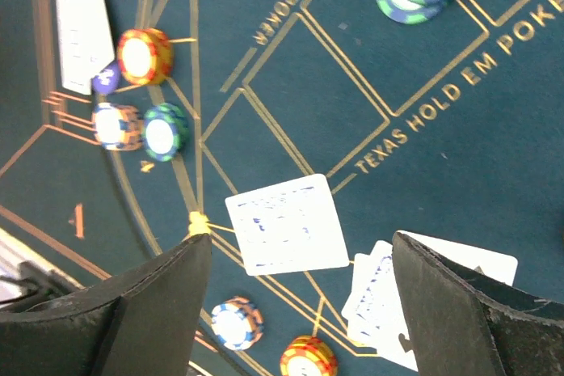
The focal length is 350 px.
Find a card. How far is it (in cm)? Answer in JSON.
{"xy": [282, 214], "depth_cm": 25.1}
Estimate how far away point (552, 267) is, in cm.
17.3
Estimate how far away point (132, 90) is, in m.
0.305
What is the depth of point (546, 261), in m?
0.174
